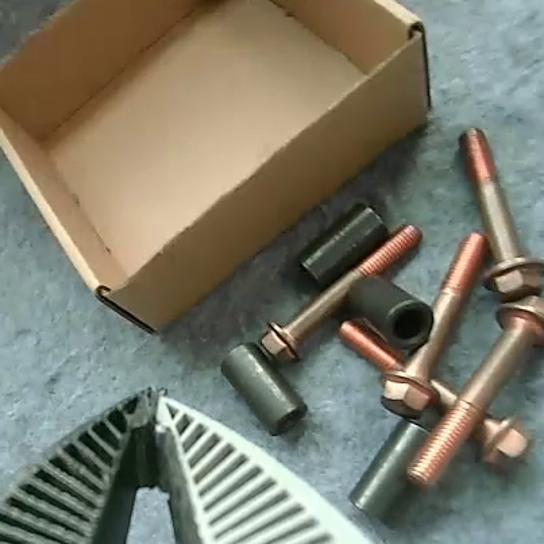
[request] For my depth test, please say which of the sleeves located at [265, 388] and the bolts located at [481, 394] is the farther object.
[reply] sleeves
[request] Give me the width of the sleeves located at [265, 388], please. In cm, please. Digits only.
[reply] 1.7
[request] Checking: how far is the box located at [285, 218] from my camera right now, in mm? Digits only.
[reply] 255
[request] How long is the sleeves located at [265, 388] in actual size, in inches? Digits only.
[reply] 1.4
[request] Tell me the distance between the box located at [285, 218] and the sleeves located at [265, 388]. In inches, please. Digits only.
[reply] 2.9
